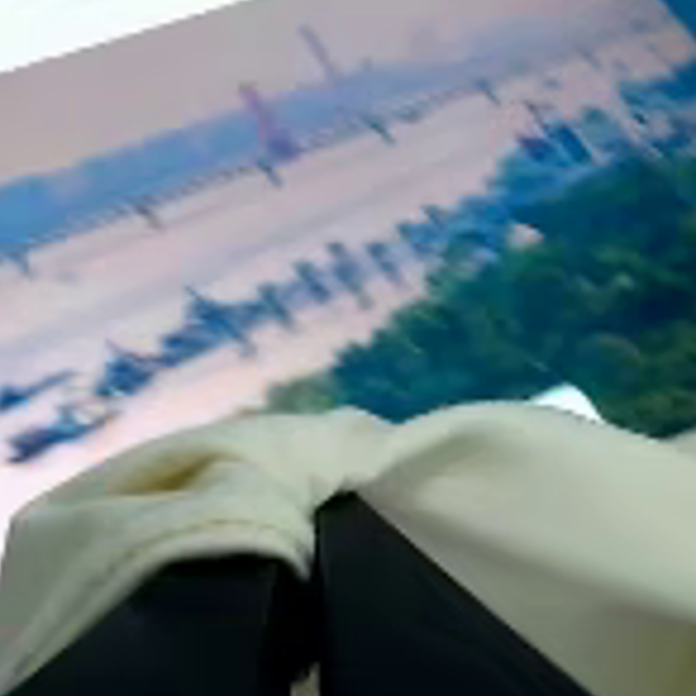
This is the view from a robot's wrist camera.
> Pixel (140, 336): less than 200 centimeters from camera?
Yep.
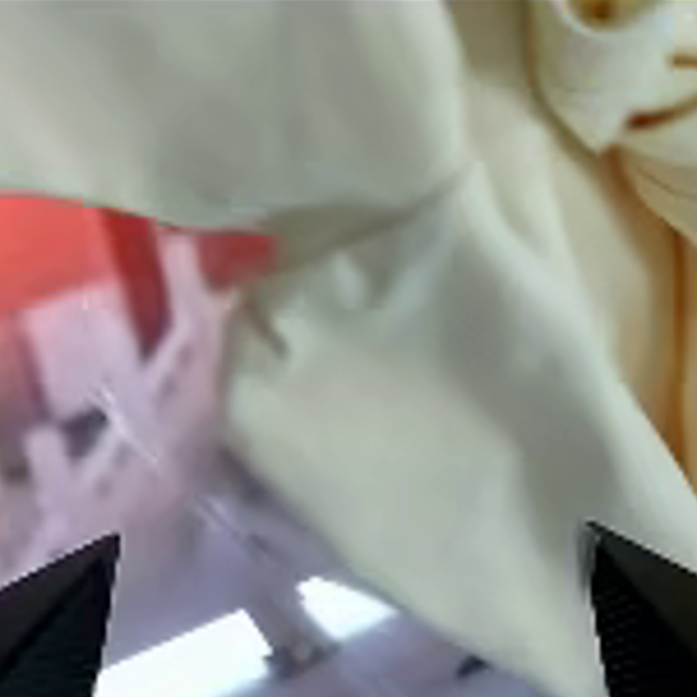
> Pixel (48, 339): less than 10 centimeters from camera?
Nope.
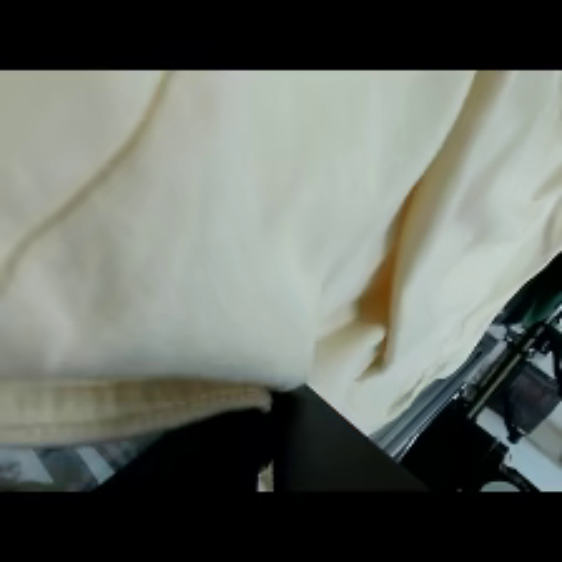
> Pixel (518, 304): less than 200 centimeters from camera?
Yep.
